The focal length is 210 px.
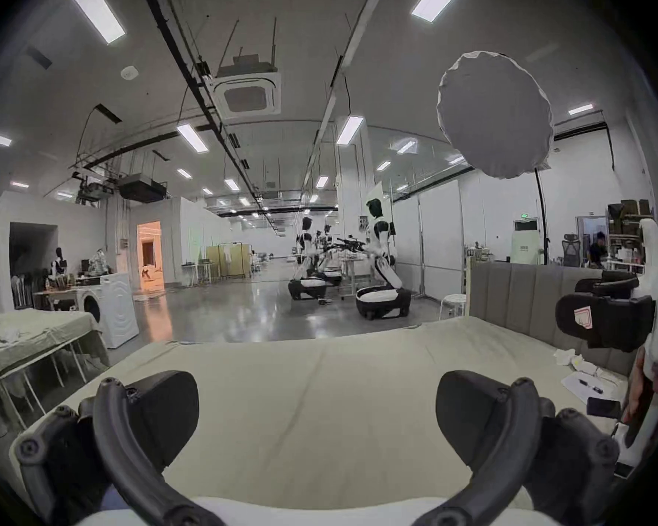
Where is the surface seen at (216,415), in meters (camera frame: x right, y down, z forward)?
(-0.322, 0.442, 0.443)

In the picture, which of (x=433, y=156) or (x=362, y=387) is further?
(x=433, y=156)

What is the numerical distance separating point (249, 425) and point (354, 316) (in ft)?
8.319

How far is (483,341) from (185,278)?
7.403 metres

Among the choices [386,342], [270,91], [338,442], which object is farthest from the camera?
[270,91]

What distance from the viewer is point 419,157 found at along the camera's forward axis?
7.857 metres

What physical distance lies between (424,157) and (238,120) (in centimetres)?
741.9

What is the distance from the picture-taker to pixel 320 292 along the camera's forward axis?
3884mm

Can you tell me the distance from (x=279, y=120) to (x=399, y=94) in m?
3.681

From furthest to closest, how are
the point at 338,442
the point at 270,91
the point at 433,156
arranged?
the point at 433,156 > the point at 270,91 > the point at 338,442

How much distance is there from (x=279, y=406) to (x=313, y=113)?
6928 millimetres

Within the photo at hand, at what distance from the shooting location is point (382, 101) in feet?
15.633

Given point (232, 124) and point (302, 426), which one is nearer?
point (302, 426)

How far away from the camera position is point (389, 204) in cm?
445.6

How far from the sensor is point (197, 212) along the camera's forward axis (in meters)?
6.741

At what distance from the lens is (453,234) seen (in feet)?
8.582

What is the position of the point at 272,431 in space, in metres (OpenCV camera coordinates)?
(-0.142, 0.434, 0.415)

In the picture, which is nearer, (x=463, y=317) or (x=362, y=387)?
(x=362, y=387)

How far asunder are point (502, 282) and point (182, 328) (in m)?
3.515

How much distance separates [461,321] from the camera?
1089 millimetres

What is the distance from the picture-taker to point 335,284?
16.622 feet

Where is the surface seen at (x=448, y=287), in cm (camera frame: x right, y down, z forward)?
(176.3, 34.1, 278.2)

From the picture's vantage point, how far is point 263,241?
785.5 centimetres
